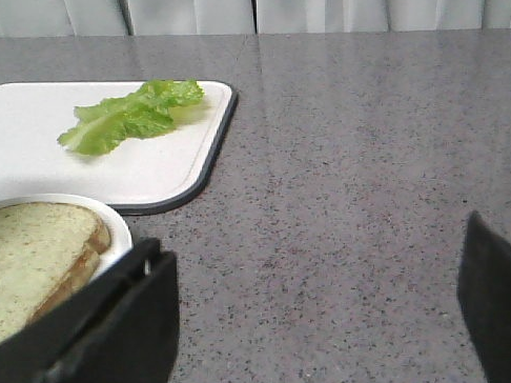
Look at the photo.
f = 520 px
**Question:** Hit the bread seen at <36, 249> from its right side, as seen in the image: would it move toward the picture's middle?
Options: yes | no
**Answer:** no

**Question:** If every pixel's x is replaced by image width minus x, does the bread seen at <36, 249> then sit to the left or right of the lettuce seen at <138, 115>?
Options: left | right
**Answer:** right

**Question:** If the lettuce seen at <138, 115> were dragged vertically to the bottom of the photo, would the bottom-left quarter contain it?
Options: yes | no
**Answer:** yes

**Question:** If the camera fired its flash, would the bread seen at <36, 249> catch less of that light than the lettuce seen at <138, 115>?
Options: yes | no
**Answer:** no

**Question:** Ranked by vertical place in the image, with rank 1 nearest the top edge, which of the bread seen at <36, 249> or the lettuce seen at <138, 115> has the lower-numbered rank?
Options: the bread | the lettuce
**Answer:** the lettuce

